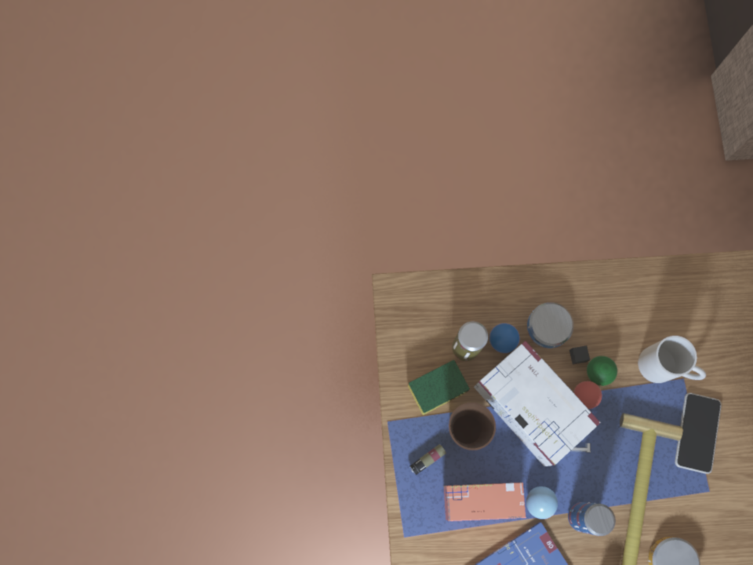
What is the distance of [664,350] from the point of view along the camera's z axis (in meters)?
1.621

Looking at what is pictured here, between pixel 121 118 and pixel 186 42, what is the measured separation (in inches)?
12.78

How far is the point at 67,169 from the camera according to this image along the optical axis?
8.564 feet

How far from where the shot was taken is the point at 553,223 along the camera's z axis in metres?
2.571

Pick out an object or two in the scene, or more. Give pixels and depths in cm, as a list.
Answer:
- cup (472, 426): 158.6 cm
- sponge (438, 387): 156.9 cm

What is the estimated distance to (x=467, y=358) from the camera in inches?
62.28

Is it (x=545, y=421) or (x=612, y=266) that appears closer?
(x=545, y=421)

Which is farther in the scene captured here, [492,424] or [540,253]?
[540,253]

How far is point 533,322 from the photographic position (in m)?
1.604

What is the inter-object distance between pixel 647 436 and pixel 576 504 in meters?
0.183

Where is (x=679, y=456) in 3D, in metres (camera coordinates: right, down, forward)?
(0.565, 0.324, 1.569)

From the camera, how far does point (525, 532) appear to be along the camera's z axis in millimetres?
1536

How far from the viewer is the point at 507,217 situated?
2575 millimetres

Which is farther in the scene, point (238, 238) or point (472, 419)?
point (238, 238)

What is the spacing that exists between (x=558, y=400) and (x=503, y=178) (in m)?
1.222

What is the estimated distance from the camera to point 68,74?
2.687 meters

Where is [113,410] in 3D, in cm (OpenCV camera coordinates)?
(-76.2, 37.1, 243.5)

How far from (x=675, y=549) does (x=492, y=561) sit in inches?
12.90
